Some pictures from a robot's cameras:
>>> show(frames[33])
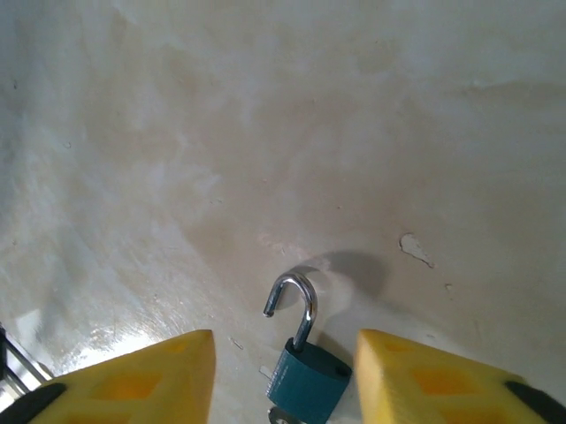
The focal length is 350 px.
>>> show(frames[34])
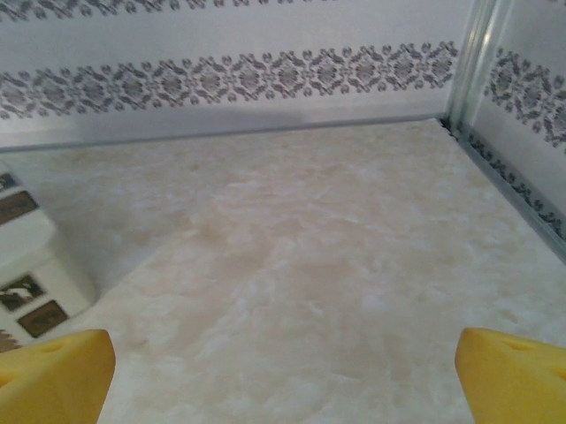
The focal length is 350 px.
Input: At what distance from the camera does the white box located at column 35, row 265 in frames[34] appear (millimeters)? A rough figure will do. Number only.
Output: 256
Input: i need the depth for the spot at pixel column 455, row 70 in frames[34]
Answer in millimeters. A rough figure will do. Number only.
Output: 543
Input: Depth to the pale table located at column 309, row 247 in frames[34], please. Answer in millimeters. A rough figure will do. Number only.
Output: 353
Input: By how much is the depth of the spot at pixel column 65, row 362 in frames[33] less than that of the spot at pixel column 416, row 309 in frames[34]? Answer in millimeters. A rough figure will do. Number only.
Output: 58
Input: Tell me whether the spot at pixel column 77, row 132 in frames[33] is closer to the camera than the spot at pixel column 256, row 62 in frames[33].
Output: no
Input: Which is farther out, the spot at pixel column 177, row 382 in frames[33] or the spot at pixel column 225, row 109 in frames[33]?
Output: spot at pixel column 225, row 109 in frames[33]
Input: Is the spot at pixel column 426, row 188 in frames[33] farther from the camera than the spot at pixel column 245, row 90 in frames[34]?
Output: no
